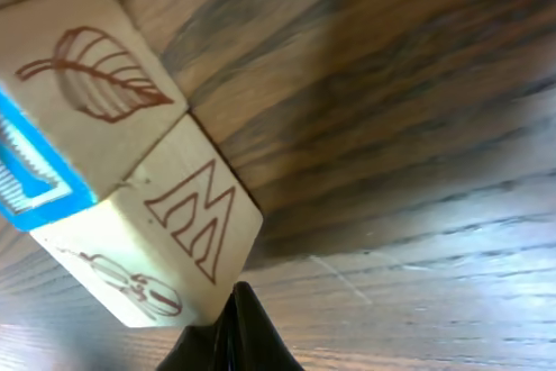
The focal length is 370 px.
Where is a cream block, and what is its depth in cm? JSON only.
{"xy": [154, 247], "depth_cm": 6.2}
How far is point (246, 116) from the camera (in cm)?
7.3
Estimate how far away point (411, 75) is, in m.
0.06
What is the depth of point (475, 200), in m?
0.07
